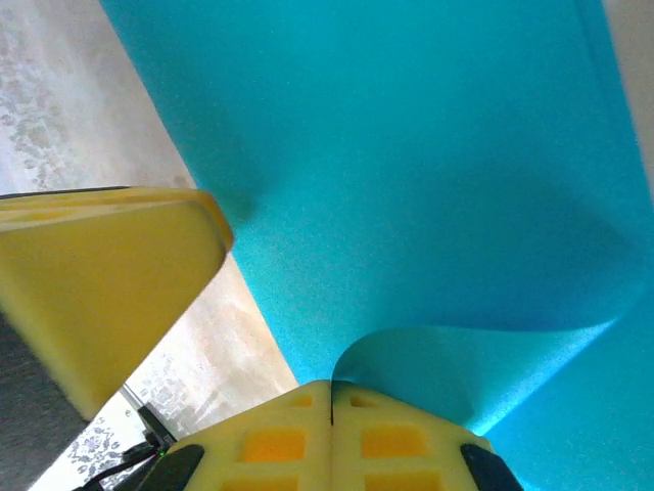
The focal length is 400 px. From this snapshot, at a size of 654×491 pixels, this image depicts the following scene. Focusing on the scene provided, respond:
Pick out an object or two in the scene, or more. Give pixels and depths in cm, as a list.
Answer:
- paper [409,184]: 6.6 cm

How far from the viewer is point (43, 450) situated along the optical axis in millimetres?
68

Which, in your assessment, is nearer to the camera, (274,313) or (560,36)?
(560,36)

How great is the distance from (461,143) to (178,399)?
1.025 ft

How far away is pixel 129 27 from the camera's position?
112 mm

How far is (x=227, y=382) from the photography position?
0.638ft

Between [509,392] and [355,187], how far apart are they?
0.146 feet

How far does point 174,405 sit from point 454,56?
1.159ft

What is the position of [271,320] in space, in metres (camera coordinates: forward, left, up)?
(0.127, 0.018, -0.022)

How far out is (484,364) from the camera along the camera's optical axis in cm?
6.9

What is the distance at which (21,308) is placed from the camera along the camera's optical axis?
0.201ft

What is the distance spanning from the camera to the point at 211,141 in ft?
0.346

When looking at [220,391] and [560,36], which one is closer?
[560,36]

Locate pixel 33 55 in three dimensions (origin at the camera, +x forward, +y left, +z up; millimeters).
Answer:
(189, 139, 92)

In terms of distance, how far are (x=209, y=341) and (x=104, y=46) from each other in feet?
0.404

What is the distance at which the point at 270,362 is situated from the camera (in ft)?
0.478

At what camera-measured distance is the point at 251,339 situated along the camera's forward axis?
0.485 ft

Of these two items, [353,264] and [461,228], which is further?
[353,264]
